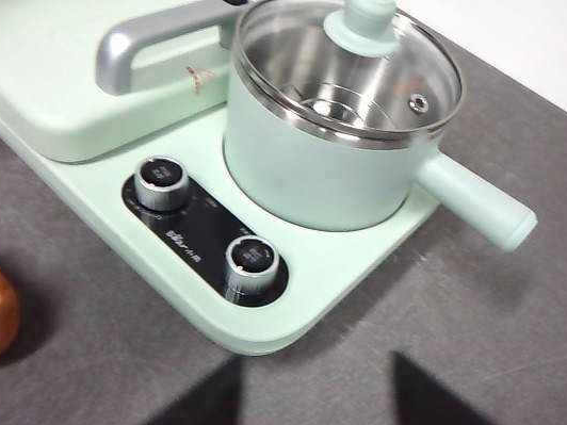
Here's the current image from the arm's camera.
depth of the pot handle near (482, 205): 0.31 meters.
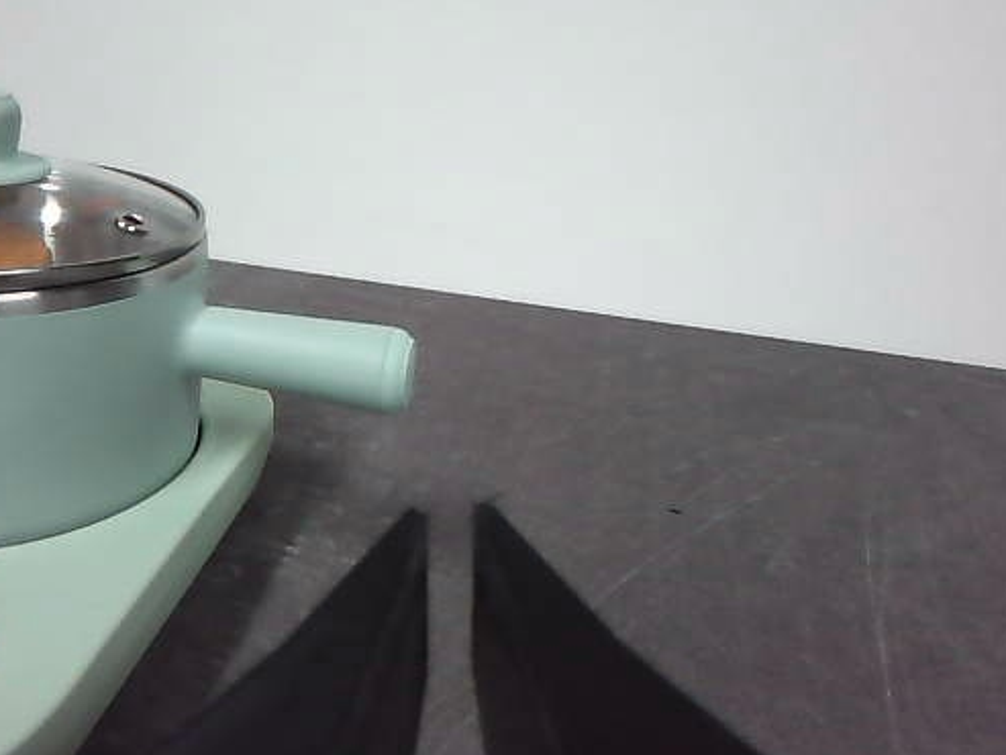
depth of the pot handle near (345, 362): 0.32 meters.
